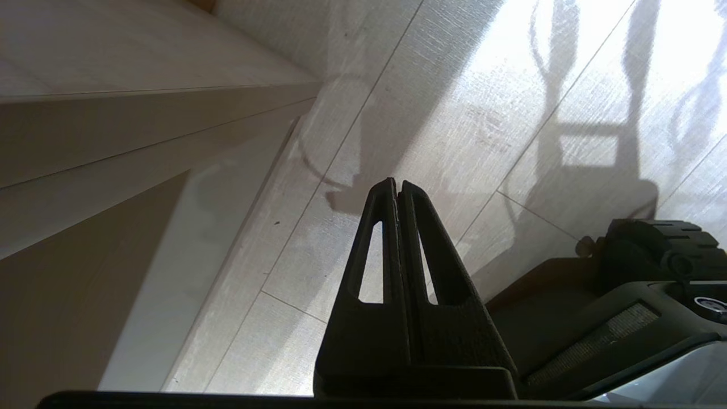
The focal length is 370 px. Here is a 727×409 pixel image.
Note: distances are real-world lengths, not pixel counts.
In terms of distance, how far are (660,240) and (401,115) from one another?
1.021ft

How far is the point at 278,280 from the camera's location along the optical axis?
20.50 inches

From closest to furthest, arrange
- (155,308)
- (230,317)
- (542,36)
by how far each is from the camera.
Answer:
(542,36) < (155,308) < (230,317)

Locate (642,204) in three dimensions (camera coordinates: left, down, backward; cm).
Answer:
(-35.8, -0.5, -47.1)

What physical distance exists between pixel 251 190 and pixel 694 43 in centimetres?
51.5

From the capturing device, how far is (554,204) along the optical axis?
1.556 ft

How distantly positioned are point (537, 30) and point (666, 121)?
0.197 metres

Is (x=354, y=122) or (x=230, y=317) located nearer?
(x=354, y=122)

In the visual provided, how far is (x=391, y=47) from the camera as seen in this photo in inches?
16.23

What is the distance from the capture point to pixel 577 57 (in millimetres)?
412

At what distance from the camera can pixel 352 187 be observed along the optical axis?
47.1 centimetres

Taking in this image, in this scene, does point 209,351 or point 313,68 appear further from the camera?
point 209,351

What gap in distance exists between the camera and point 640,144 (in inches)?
17.52

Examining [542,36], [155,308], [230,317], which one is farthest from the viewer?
[230,317]

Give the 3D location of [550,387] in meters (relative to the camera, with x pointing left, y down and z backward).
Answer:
(-0.157, 0.152, -0.309)

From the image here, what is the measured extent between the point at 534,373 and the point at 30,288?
1.862 ft

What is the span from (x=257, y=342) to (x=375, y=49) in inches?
17.59

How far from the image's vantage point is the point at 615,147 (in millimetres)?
447

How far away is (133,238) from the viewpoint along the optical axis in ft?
1.370

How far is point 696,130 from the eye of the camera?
1.436 feet

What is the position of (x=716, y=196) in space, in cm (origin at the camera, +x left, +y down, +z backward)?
(-45.0, -1.5, -46.5)

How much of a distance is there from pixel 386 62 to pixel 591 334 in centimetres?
33.9
